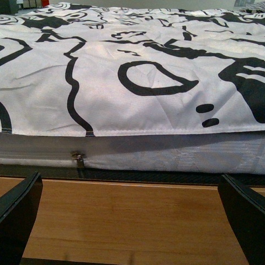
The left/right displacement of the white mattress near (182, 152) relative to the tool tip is 0.064 metres right.
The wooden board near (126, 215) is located 0.176 metres from the end effector's fingertips.
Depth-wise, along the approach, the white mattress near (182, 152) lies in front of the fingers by 0.105 metres.
